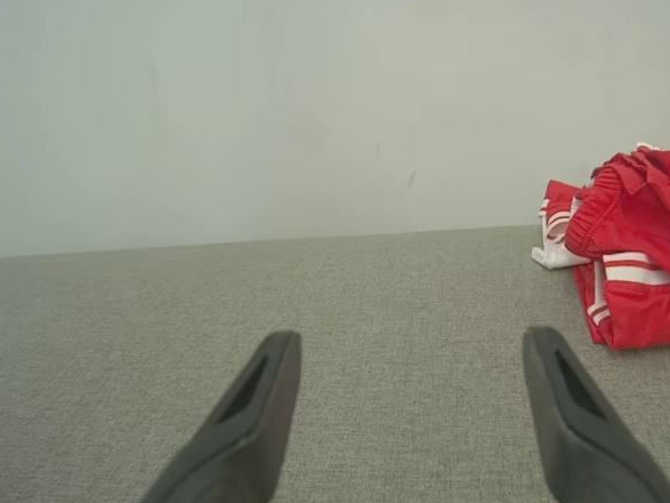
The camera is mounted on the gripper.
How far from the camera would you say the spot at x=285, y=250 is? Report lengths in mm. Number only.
452
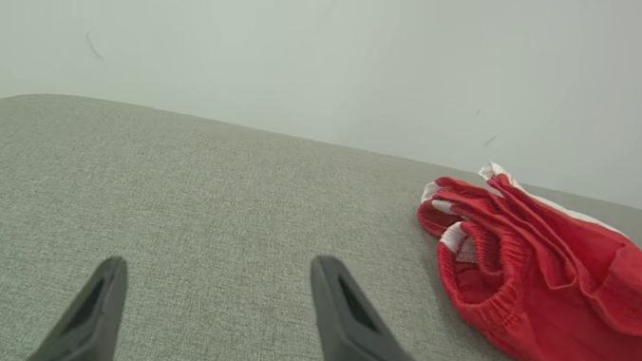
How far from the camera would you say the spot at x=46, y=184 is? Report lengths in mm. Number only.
275
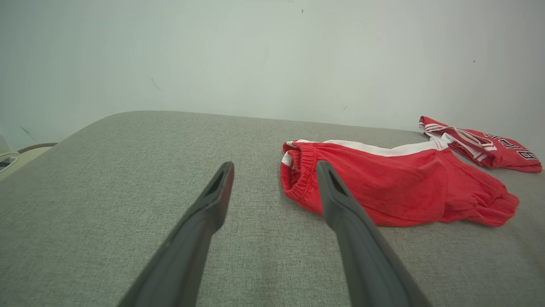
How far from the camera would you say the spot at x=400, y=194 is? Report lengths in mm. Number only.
211
